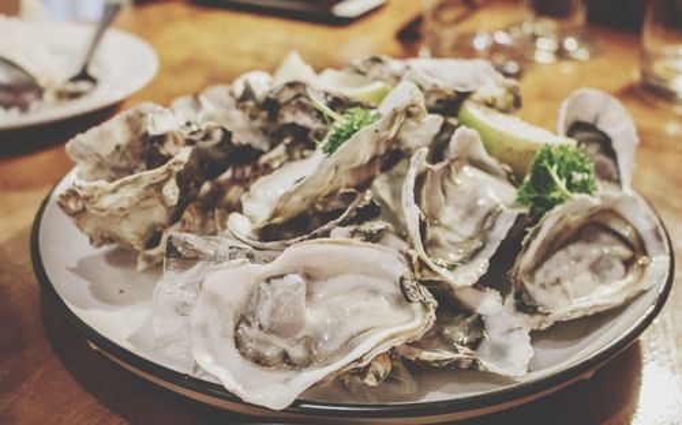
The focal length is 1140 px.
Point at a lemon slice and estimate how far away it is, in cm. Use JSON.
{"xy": [508, 135], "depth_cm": 55.9}
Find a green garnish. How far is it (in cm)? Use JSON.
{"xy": [555, 177], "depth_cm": 50.8}
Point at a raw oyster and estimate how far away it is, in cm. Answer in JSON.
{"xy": [303, 316], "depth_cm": 43.1}
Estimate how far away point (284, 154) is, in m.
0.535
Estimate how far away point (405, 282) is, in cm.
43.5
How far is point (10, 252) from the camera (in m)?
0.570
